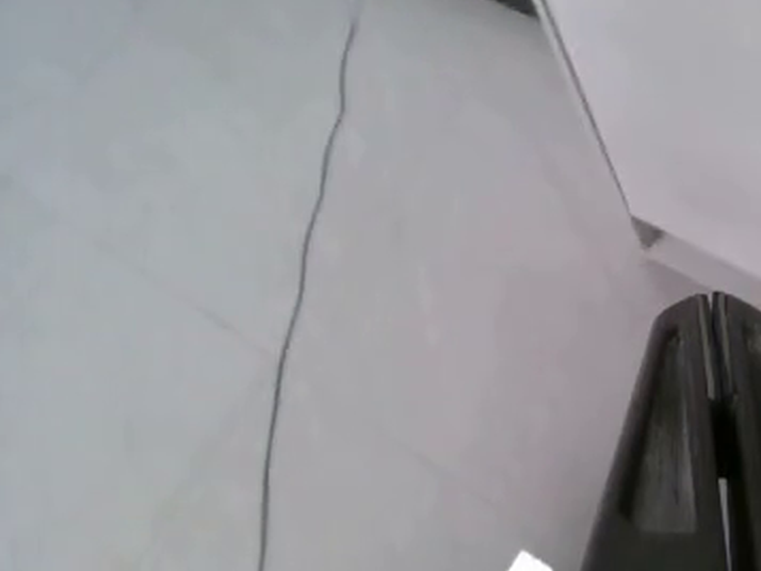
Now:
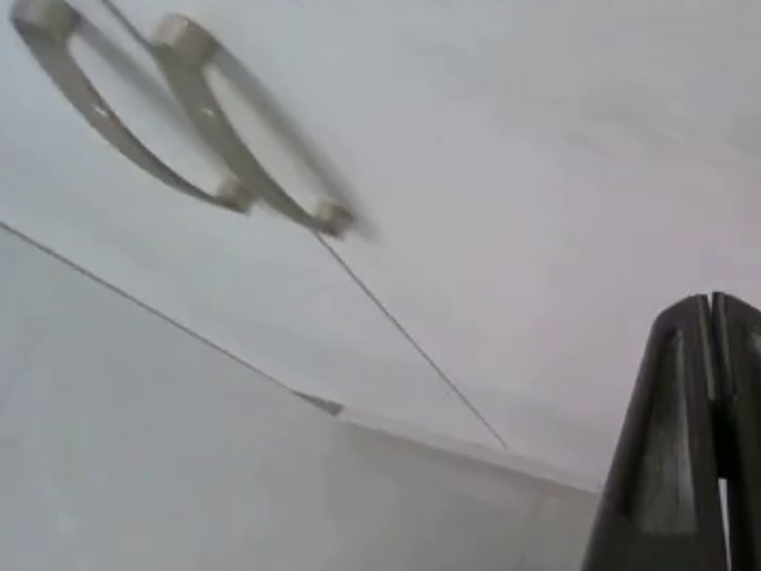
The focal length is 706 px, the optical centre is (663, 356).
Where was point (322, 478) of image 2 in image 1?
[631, 298]
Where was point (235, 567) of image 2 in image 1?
[551, 354]
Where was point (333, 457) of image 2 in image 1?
[643, 282]
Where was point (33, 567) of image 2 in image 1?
[408, 318]
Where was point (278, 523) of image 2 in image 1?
[589, 326]
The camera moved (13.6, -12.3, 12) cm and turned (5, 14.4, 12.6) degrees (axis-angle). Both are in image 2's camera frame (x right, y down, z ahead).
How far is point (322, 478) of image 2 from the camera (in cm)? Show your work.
Same point in image 1: (631, 298)
Lens distortion: small
Corrected for the turn = (631, 298) rotated by (-5, -14.4, -12.6) degrees = (443, 387)
Disparity in x = 443 - 322 = 121 px
Pixels from centre = 443 - 663 = -220 px
Depth = (focal length * move right - pixels from centre * move ahead) / disparity = (706 * 13.6 - (-220) * 12) / 121 = (9601.6 - (-2640)) / 121 = 12241.6 / 121 = 101.2 cm
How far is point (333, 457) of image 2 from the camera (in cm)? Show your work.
Same point in image 1: (643, 282)
Lens distortion: small
Corrected for the turn = (643, 282) rotated by (-5, -14.4, -12.6) degrees = (453, 368)
Disparity in x = 453 - 333 = 120 px
Pixels from centre = 453 - 663 = -210 px
Depth = (focal length * move right - pixels from centre * move ahead) / disparity = (706 * 13.6 - (-210) * 12) / 120 = (9601.6 - (-2520)) / 120 = 12121.6 / 120 = 101.0 cm
